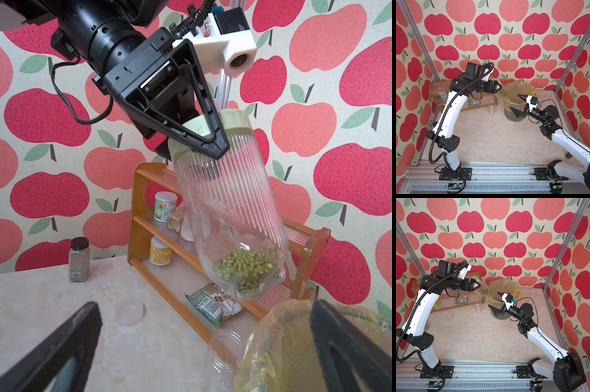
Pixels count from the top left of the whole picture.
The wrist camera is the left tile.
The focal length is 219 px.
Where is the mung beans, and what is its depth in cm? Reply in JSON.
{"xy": [247, 268], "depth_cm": 16.8}
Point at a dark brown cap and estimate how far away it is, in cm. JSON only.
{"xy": [79, 243], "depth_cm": 58.5}
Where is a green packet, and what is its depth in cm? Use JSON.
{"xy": [210, 302], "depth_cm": 55.8}
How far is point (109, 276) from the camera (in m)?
0.64
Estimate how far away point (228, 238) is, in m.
0.17
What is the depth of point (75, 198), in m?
0.67
